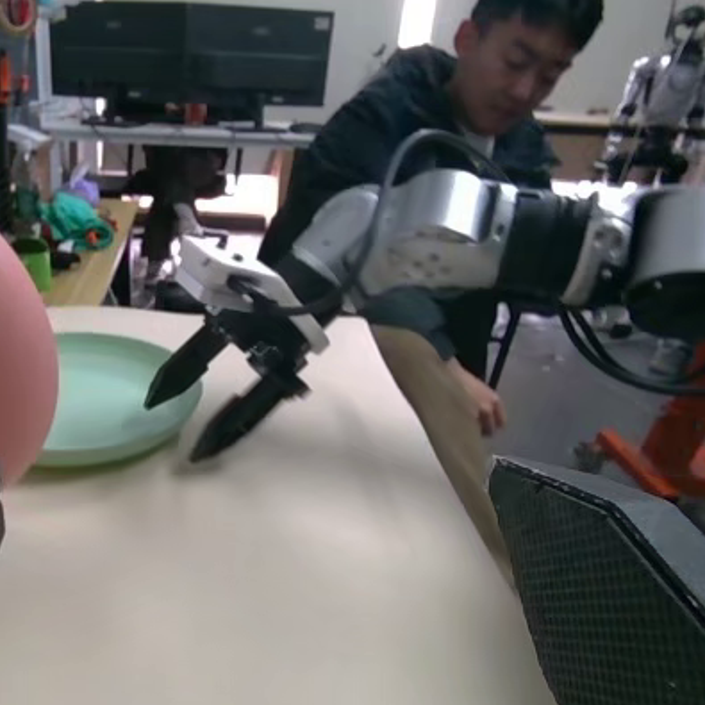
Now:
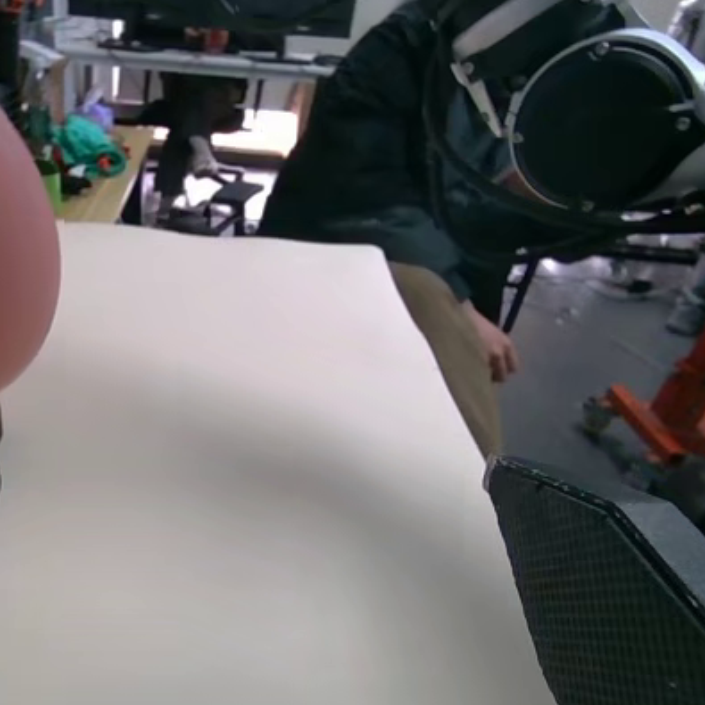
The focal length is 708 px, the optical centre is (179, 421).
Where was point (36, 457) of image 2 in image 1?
[39, 555]
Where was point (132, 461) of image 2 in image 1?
[134, 554]
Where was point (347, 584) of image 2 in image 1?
[351, 674]
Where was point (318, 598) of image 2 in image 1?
[324, 691]
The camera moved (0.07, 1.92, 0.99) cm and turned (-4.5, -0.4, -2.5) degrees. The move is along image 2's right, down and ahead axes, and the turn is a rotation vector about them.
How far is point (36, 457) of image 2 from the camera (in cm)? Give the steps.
Same point in image 1: (39, 555)
Lens distortion: small
Without the rotation = (39, 555) rotated by (4.5, 0.4, 2.5) degrees = (41, 492)
Shift in y = 492 - 457 = 35 px
Pixels from centre = 492 - 421 = 71 px
Depth = (focal length * move down - pixels from centre * move ahead) / shift = (708 * 1.92 - 71 * 0.99) / 35 = (1359.36 - 70.29) / 35 = 1289.07 / 35 = 36.8 cm
